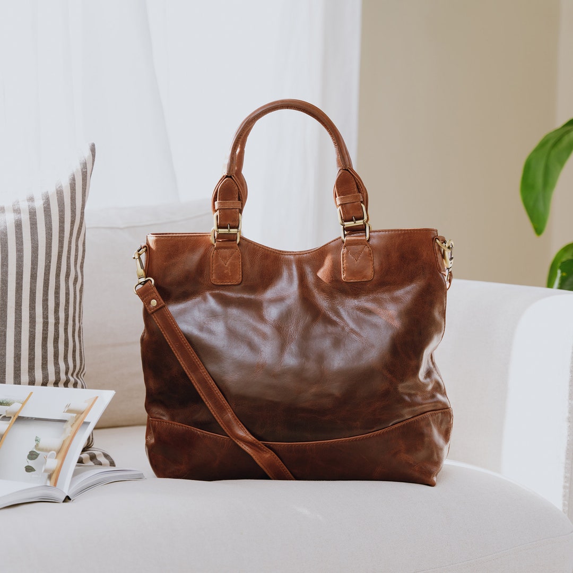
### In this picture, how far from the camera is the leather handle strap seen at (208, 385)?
Its depth is about 1132 mm.

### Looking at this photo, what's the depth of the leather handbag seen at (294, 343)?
Its depth is about 1143 mm.

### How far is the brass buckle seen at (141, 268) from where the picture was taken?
Depth: 1169 mm.

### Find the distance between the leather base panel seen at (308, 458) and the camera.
I'd estimate 1131 mm.

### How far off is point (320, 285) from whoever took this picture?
Close to 1166 mm.

